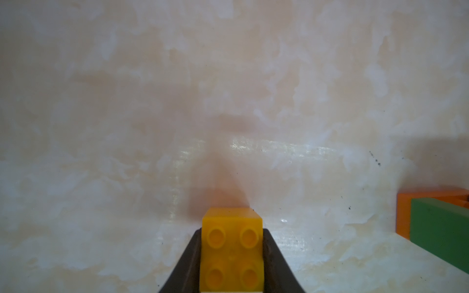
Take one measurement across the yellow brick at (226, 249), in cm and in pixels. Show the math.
Actual size ≈ 3.0 cm
Opposite edges: (201, 249), (262, 249)
Apparent size = 262 - 201 = 61 px
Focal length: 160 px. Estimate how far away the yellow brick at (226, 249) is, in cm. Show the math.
Depth = focal length × actual size / apparent size = 160 × 3.0 / 61 = 7.9 cm
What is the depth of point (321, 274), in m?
0.131
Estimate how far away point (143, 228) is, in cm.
11.9
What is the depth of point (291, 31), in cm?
11.9
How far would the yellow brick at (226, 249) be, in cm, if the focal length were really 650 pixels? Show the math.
Depth = focal length × actual size / apparent size = 650 × 3.0 / 61 = 32.0 cm
